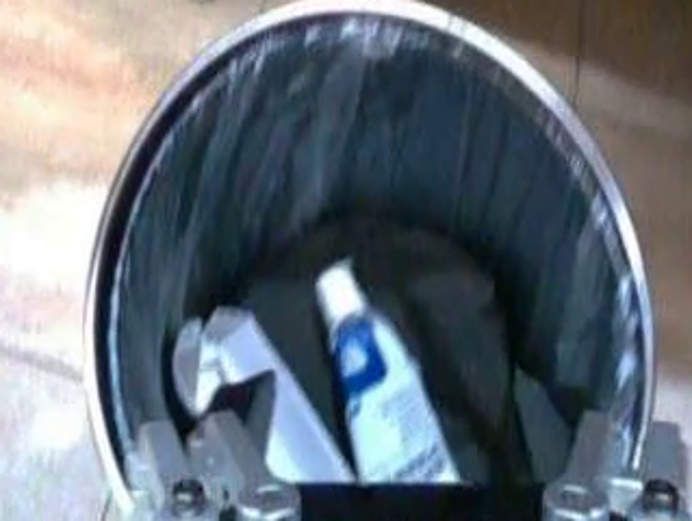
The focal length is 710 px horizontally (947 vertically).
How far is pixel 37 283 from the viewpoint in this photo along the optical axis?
0.591 m

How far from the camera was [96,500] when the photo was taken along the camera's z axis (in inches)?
21.74

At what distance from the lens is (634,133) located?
2.228 ft

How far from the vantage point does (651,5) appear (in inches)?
28.43

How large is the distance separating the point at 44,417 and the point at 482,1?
1.633 ft

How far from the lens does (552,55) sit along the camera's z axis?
69.8 centimetres

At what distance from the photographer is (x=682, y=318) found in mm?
630

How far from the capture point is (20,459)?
1.818ft

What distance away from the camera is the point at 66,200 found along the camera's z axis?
61.2 centimetres

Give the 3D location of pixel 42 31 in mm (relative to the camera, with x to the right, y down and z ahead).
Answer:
(-284, -161, 652)

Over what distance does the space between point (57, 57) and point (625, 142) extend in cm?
54.5

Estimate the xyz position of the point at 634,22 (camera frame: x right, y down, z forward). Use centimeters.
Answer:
(30.3, -18.7, 71.6)

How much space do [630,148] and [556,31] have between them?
0.116m

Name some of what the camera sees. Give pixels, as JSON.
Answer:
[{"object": "bin", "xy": [606, 248]}]
